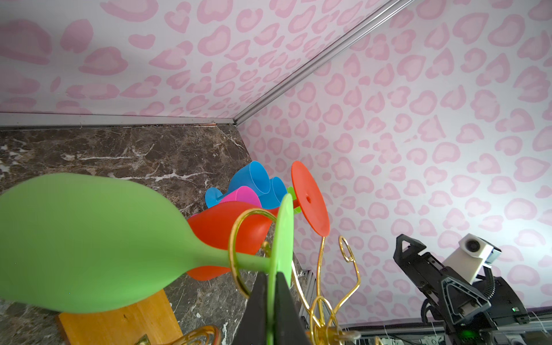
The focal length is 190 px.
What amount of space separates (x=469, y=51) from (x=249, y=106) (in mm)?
718

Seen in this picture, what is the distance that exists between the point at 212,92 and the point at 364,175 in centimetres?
60.6

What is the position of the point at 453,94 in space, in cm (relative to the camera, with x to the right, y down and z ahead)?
(57.0, -22.5, 59.4)

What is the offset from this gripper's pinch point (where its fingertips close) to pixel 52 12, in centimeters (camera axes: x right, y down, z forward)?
(-24.3, -22.1, 12.4)

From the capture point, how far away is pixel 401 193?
0.707m

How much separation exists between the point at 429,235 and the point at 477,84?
478mm

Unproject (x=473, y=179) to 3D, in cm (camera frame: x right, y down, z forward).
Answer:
(66.3, 2.1, 62.2)

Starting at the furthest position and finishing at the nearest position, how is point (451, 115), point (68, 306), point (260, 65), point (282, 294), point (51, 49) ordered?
point (451, 115)
point (260, 65)
point (51, 49)
point (68, 306)
point (282, 294)

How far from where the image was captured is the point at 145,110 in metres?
0.473

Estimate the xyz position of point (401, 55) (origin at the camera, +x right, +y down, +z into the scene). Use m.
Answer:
(0.427, -0.350, 0.617)

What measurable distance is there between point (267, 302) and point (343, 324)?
109.5 centimetres

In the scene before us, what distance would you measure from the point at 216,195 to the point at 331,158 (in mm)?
468

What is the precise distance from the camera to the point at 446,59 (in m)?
0.582

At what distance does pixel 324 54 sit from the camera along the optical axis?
67.3 centimetres

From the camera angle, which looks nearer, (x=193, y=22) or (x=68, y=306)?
(x=68, y=306)

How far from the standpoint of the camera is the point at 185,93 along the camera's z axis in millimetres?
497

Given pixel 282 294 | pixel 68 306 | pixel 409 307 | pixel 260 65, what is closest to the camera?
pixel 282 294

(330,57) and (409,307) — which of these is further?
(409,307)

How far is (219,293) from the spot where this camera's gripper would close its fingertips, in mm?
442

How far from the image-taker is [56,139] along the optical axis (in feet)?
1.041

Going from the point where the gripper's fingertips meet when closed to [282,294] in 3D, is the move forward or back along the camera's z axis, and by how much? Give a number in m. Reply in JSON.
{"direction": "back", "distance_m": 0.018}

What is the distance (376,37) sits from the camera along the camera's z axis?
24.76 inches

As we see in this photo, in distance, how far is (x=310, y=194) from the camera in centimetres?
20.2

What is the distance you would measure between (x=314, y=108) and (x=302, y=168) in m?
0.606

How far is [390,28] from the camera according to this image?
61.1 cm

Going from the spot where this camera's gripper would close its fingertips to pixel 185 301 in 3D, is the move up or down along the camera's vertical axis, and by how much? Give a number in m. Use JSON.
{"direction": "down", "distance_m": 0.193}

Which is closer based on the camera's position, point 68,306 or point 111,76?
point 68,306
